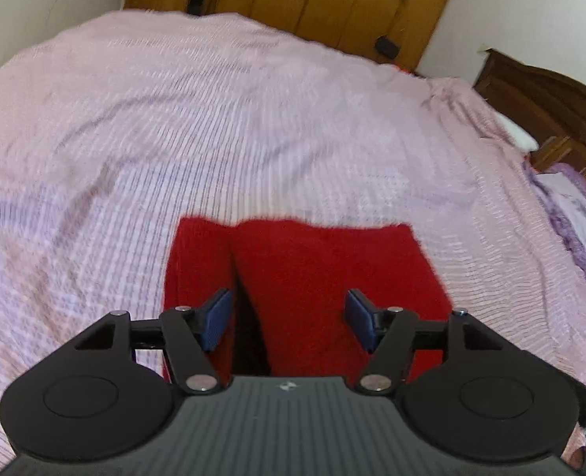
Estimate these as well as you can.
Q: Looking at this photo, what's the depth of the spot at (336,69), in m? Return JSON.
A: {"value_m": 0.87}
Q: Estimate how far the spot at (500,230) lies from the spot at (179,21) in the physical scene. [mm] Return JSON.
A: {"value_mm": 1243}
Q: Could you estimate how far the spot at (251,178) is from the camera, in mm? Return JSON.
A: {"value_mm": 354}
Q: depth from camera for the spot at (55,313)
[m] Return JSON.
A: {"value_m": 0.18}
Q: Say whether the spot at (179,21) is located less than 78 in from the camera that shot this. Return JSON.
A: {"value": true}
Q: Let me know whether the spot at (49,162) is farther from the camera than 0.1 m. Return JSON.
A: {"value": true}
